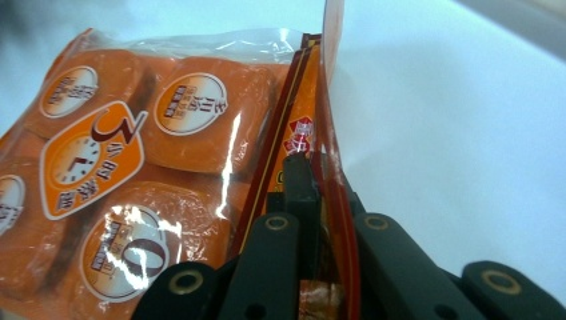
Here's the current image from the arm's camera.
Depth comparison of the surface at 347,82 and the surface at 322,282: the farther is the surface at 347,82.
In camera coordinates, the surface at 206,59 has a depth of 13.7 cm.
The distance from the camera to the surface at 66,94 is 15.4 cm.
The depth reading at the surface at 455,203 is 12.2 cm.
